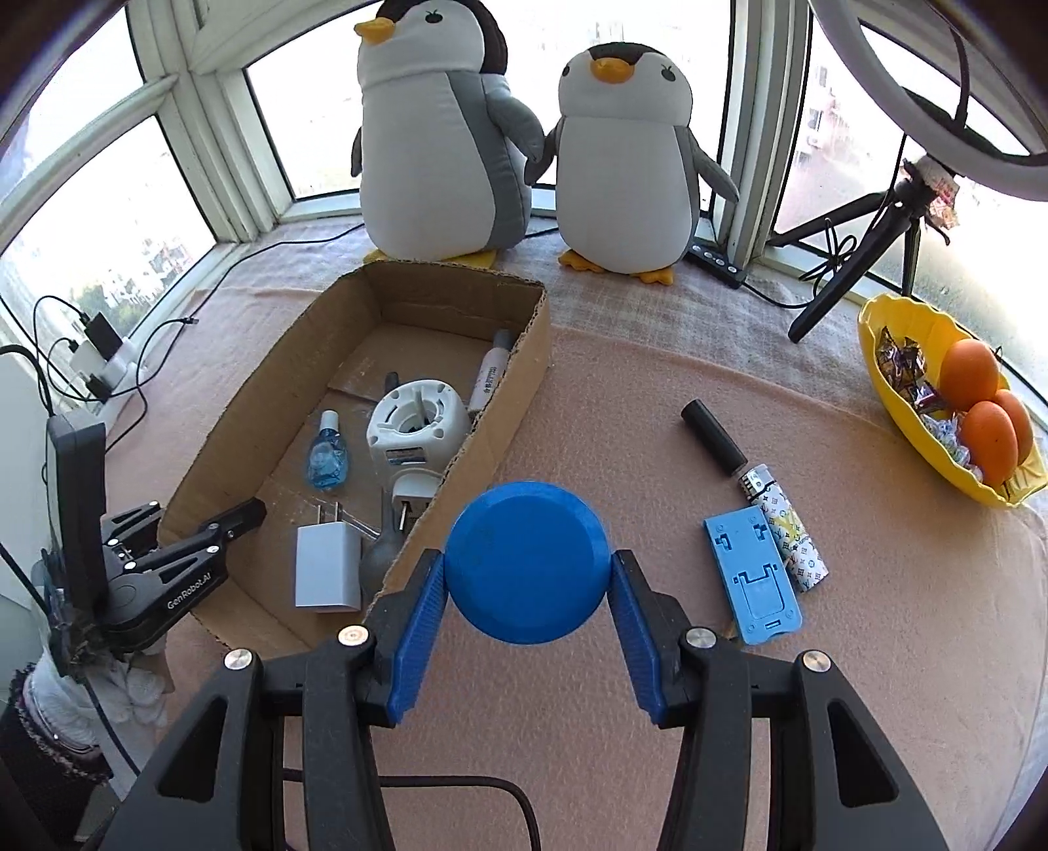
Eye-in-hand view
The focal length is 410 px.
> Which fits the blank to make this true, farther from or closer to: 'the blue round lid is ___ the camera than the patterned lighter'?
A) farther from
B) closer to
B)
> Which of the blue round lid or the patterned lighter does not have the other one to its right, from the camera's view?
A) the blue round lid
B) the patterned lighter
B)
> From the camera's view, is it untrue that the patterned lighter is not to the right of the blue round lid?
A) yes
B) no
A)
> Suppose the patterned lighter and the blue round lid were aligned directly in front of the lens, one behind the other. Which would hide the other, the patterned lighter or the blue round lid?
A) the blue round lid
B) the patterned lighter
A)
